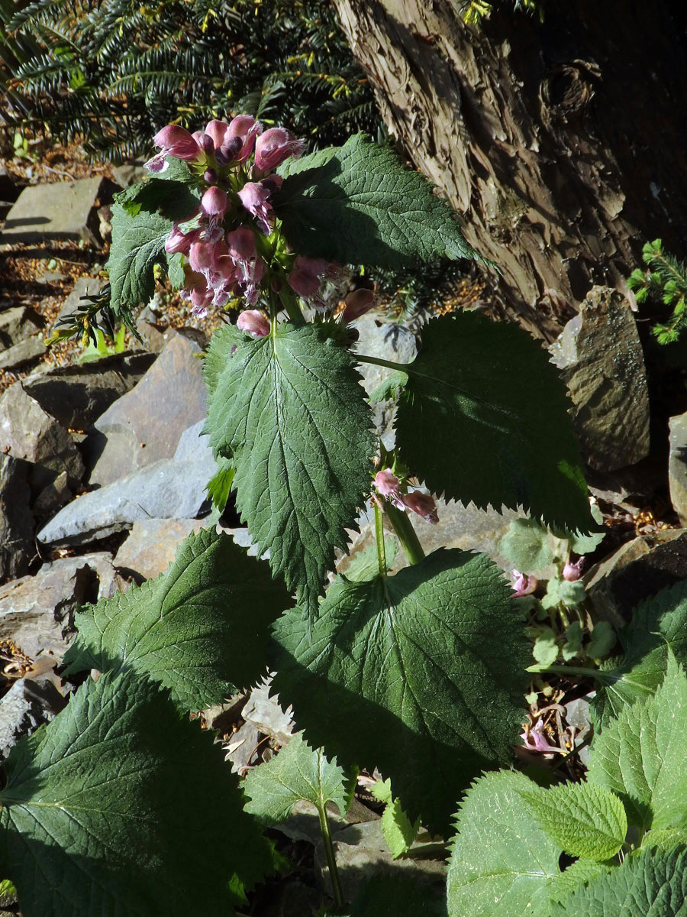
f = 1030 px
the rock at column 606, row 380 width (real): 50 mm
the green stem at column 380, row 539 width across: 4 mm
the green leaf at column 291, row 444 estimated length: 105 mm
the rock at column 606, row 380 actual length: 113 mm
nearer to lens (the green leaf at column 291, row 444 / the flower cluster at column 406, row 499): the green leaf
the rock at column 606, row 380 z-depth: 642 mm
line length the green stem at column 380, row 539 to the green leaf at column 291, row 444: 86 mm
